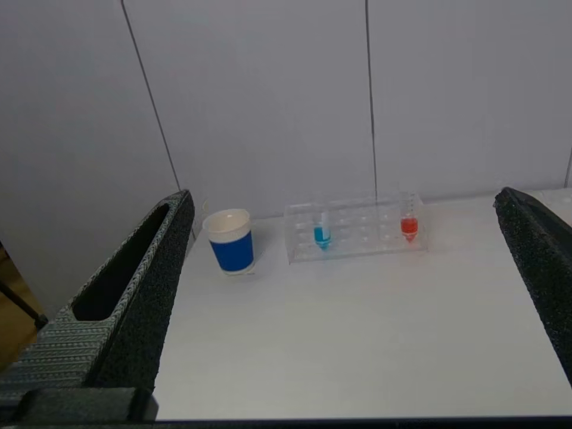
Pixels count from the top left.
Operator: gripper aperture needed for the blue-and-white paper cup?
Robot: 66 millimeters.
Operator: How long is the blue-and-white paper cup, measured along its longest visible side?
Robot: 109 millimeters.
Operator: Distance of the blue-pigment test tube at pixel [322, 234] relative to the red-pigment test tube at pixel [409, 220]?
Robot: 147 millimeters.
